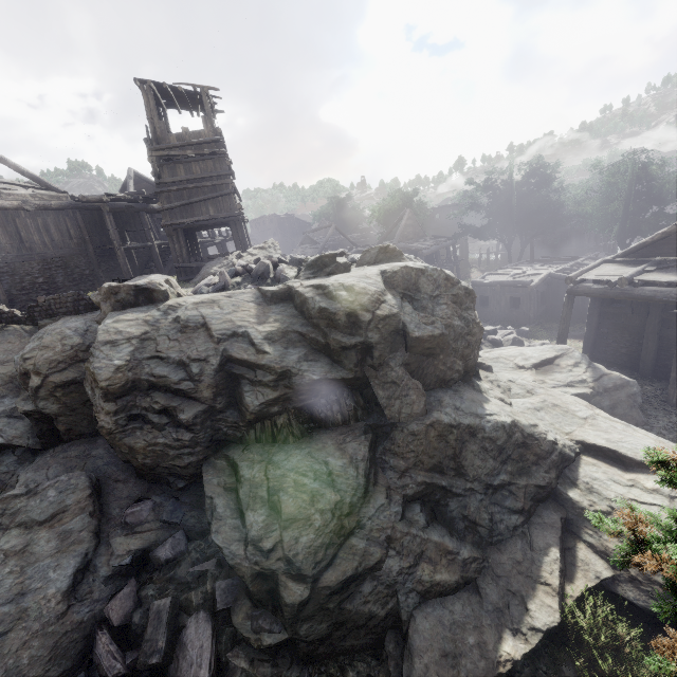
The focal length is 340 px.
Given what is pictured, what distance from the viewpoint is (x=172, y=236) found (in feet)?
55.0

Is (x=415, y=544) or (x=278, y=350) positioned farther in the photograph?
(x=278, y=350)

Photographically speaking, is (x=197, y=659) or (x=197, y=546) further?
(x=197, y=546)

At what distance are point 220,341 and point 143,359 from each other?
1979 mm

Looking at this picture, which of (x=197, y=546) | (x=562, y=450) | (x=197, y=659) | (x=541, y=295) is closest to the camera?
(x=197, y=659)

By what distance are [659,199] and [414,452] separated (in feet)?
115

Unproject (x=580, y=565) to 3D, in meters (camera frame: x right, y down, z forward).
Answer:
(4.92, 4.62, 6.89)

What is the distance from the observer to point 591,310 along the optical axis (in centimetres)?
1694

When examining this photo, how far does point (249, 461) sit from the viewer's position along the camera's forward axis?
7535 millimetres

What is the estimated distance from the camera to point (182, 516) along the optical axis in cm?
804

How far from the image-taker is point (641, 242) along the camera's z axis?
1473cm

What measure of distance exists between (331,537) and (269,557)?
3.85ft

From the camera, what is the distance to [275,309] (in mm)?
8953

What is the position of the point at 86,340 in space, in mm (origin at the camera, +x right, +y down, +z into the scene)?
(-7238, 46, 9711)

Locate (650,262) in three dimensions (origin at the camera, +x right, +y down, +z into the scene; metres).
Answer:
(13.11, -3.18, 14.24)

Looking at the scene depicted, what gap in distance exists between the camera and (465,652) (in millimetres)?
5703

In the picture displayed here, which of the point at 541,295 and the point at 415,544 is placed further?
the point at 541,295

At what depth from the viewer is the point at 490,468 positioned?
314 inches

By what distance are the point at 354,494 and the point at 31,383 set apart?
9.06m

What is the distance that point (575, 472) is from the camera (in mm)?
8352

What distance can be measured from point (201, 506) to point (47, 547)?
3.01 metres

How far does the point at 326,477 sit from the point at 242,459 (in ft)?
6.53

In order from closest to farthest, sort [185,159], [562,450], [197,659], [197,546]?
[197,659], [197,546], [562,450], [185,159]
